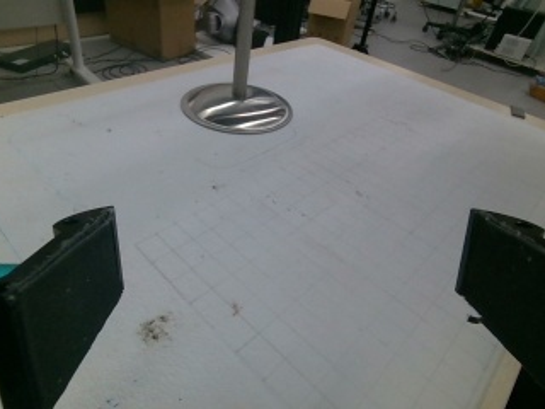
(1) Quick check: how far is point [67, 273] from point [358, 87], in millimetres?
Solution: About 626 mm, straight-line.
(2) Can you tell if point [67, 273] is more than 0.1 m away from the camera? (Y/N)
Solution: N
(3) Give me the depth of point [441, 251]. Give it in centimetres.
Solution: 33.6 cm from the camera.
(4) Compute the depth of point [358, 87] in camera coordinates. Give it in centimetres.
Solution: About 62.6 cm.
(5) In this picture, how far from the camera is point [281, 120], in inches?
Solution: 18.9 in.
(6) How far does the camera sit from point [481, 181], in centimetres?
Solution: Approximately 44.5 cm.
